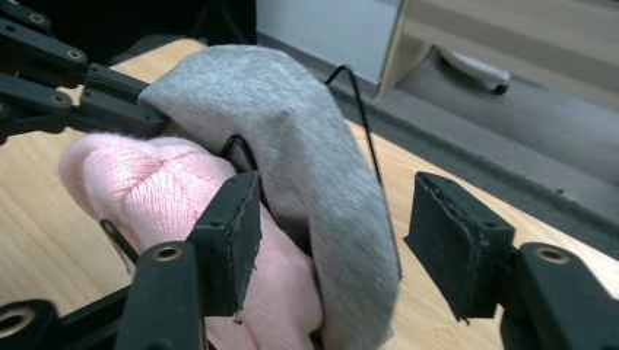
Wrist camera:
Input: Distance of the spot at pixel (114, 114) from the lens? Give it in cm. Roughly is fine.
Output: 16 cm
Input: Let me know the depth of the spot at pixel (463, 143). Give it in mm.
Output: 1330 mm
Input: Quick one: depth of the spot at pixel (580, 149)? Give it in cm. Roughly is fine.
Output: 135 cm
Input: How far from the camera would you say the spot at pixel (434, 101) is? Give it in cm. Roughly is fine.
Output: 151 cm
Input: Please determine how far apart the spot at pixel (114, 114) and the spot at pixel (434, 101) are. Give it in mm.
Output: 1559 mm
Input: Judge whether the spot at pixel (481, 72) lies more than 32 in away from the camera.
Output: yes
